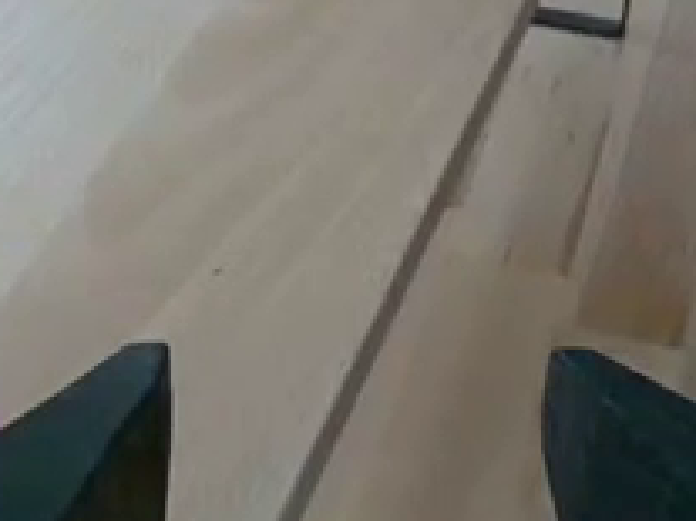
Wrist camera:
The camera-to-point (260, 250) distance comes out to 24.3 cm.
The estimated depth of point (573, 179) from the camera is 44.7 cm.
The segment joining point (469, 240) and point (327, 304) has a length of 20.8 cm.
